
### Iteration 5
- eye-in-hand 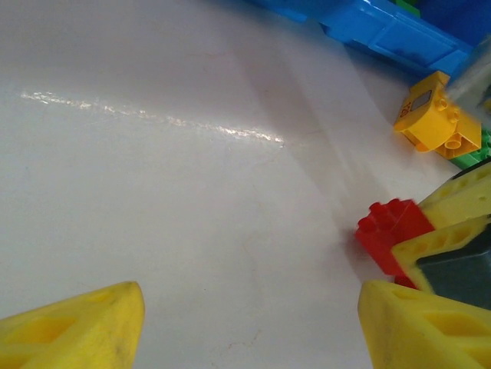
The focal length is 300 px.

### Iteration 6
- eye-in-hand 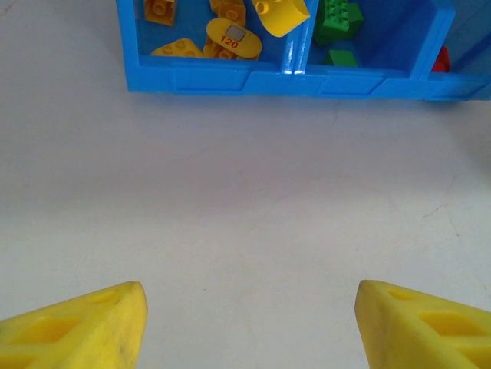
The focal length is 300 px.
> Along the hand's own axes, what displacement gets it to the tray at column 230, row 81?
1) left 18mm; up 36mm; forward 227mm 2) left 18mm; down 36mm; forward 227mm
1) left 18mm; up 36mm; forward 227mm
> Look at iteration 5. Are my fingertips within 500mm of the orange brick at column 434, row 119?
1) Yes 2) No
1) Yes
